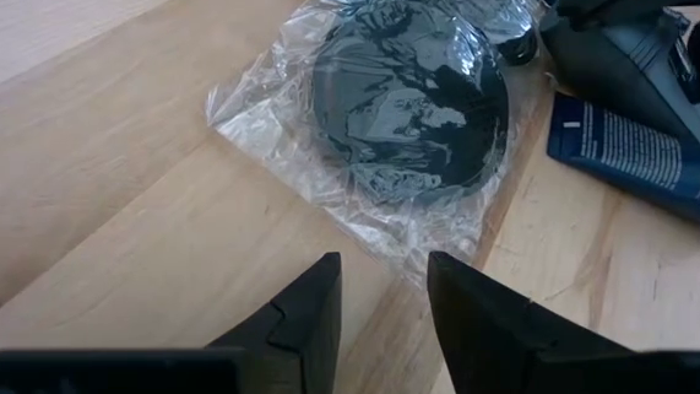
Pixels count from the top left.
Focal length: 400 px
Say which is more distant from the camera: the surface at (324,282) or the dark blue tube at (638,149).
the dark blue tube at (638,149)
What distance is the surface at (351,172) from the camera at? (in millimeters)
The depth is 127 mm.
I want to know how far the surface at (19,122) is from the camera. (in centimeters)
Depth: 9.9 cm.
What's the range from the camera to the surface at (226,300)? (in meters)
0.097 m.
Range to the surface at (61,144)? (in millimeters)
100 mm.
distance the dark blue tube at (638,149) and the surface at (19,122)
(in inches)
~8.8 in
